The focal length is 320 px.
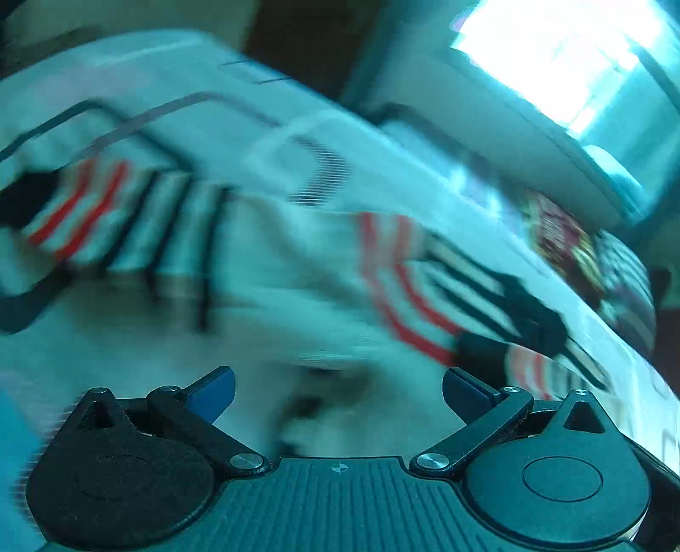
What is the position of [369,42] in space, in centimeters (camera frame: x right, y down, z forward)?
(14.9, -140.7, 137.0)

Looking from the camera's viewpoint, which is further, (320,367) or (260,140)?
(260,140)

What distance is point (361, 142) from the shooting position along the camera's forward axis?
0.422 m

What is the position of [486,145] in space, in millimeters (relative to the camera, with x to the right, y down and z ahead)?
(843, -861, 1580)

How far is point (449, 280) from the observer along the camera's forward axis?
31.7 cm

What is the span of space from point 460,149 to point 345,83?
78.6 centimetres

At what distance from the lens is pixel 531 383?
0.288 metres

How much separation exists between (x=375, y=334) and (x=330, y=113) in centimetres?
37.5

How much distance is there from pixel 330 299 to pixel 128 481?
20.1cm

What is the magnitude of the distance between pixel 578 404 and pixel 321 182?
0.313 metres

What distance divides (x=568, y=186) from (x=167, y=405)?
6.992ft

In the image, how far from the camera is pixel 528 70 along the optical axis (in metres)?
1.315

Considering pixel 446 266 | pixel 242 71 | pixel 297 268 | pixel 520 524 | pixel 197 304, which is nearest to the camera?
pixel 520 524

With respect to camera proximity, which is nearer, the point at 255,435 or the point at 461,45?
the point at 255,435

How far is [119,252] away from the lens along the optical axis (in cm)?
19.5

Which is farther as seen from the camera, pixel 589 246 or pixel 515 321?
pixel 589 246

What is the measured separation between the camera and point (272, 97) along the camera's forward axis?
0.405 m

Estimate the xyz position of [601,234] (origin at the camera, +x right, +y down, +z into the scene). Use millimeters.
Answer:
(1562, -348, 1416)

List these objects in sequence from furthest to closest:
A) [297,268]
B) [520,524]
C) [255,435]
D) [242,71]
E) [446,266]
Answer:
[242,71] > [446,266] > [297,268] > [255,435] > [520,524]

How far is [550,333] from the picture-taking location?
13.90 inches

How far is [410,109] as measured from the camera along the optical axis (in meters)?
1.601

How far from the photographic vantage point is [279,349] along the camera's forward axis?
0.207 m

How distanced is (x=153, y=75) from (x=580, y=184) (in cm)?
210.3
